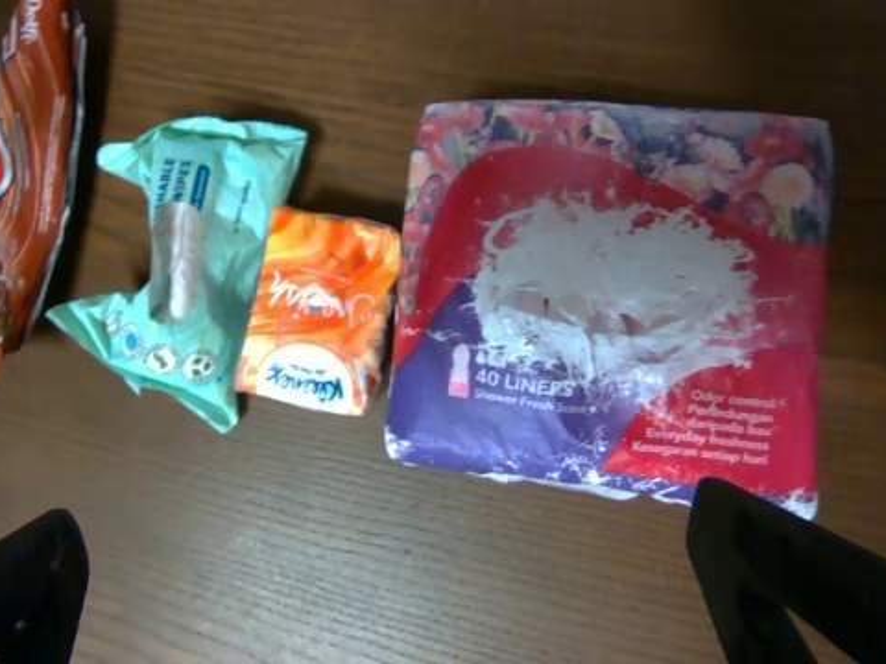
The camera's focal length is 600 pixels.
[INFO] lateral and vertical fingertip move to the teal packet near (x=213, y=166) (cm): left by 6.0 and up by 3.3
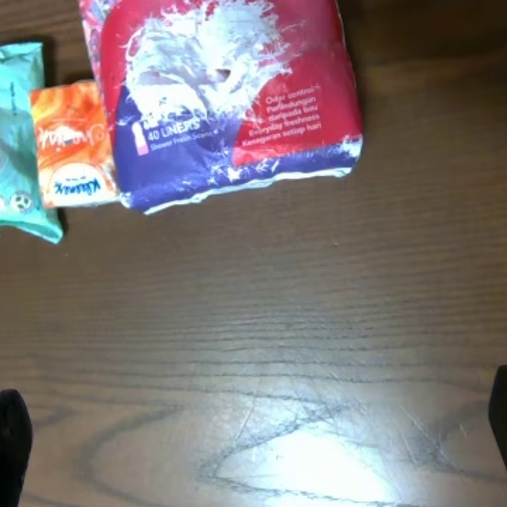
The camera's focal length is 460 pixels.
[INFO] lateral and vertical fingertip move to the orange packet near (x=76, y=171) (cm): left by 10.1 and up by 0.3
